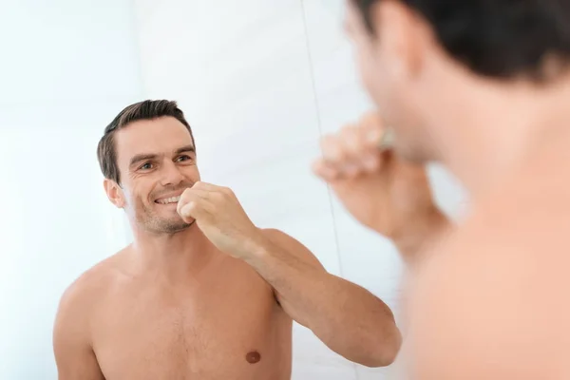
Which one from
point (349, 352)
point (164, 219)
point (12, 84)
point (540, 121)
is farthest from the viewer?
point (12, 84)

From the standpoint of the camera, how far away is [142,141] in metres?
1.34

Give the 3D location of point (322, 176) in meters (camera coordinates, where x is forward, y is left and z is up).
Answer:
(0.69, -0.04, 0.02)

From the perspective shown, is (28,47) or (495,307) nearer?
(495,307)

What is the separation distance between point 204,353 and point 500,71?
40.8 inches

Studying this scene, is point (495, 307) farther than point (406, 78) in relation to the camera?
No

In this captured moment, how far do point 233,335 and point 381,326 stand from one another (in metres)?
0.37

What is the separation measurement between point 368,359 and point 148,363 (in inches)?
20.2

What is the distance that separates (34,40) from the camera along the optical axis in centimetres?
202

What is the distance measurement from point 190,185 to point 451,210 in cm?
60

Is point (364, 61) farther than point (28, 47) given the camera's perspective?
No

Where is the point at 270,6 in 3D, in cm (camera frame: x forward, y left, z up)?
(151, 4, 46)

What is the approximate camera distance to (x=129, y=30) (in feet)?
7.44

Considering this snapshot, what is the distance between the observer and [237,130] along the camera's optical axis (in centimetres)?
171

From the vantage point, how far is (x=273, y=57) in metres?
1.51

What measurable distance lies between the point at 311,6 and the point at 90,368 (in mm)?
962

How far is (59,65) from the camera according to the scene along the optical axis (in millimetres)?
2057

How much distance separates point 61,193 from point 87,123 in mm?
260

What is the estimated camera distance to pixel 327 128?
1.32m

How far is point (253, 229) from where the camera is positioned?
102 cm

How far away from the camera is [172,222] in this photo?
1327mm

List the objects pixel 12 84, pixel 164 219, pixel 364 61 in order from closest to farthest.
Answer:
pixel 364 61 → pixel 164 219 → pixel 12 84

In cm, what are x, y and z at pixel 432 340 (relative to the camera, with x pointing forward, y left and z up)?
(35, -9, -9)
